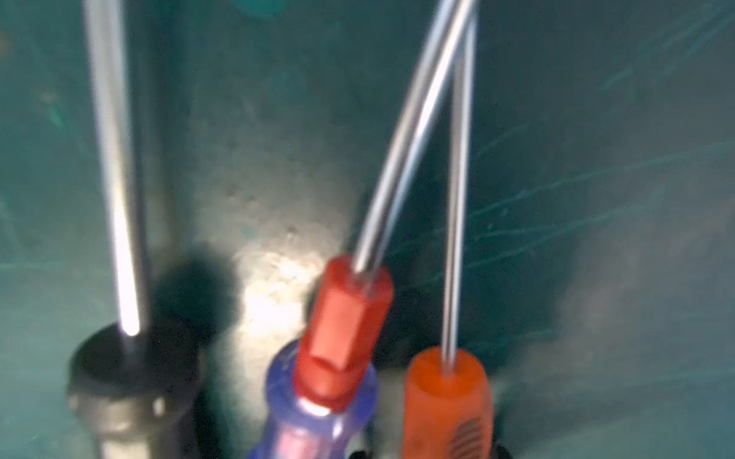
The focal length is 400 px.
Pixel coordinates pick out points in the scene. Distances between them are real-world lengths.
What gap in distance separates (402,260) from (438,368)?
2.1cm

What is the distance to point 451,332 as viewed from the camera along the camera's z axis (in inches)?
2.90

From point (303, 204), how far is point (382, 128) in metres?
0.019

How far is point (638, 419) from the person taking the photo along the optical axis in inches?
3.10

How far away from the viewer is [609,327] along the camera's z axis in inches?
2.81

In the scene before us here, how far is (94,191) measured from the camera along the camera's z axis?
7.8 cm

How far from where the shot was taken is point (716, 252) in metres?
0.063

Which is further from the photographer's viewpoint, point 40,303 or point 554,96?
point 40,303

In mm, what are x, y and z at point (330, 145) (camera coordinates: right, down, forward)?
(-5, -12, 67)

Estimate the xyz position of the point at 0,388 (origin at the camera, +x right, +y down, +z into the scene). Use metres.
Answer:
(-0.085, 0.036, 0.103)

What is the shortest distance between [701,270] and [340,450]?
0.241 feet

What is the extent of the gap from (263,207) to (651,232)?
0.067m

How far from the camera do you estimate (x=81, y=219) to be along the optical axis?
0.081m

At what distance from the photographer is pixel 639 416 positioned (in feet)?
0.257

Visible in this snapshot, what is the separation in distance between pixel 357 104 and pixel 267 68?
0.046 feet

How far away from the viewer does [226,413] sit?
96mm

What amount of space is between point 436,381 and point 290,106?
0.051 metres

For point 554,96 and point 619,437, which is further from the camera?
point 619,437

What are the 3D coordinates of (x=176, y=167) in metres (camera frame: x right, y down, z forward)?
(-0.032, -0.009, 0.074)

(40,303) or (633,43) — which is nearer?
(633,43)

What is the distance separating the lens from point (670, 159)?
5.8cm
